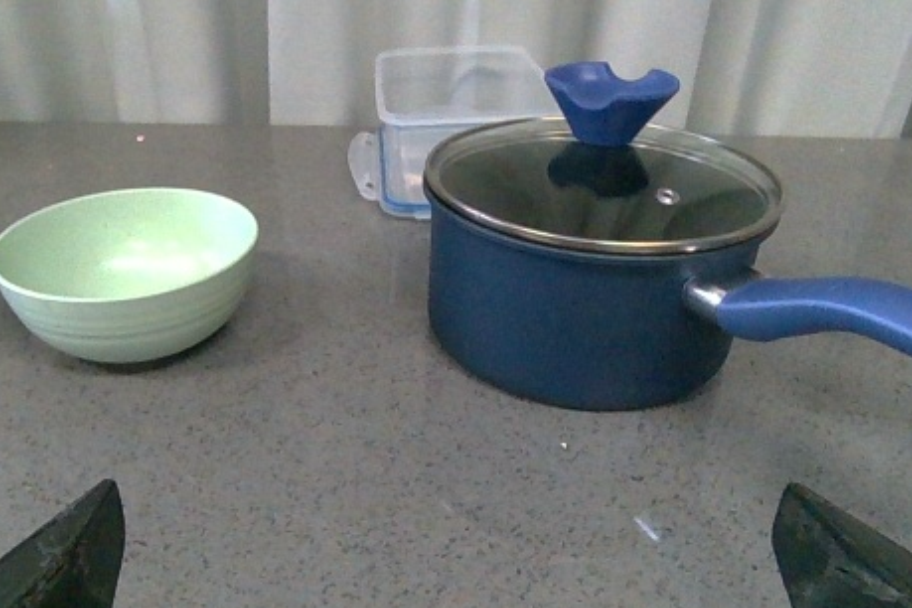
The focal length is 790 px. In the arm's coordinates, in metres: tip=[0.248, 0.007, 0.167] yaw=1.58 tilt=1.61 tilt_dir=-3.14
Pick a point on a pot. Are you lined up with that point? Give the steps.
Pot: at (626, 330)
Going straight down, the gripper lands: below the picture
Offset right in the picture ≈ 0.101 m
Offset up in the picture ≈ 0.225 m
Picture right, in the arm's axes = (cos(yaw), sin(yaw)) = (cos(1.58), sin(1.58)) = (-0.009, 1.000)
Picture up, in the arm's axes = (-sin(yaw), cos(yaw)) = (-1.000, -0.009)
Move = offset right * picture right + offset up * picture up = 0.101 * (-0.009, 1.000) + 0.225 * (-1.000, -0.009) = (-0.226, 0.099) m
Target = tip + move = (0.248, 0.007) + (-0.226, 0.099) = (0.022, 0.106) m
Distance to move = sqrt((-0.226)^2 + 0.099^2) = 0.247 m
Lined up (within 0.02 m)? 0.247 >= 0.02, so no
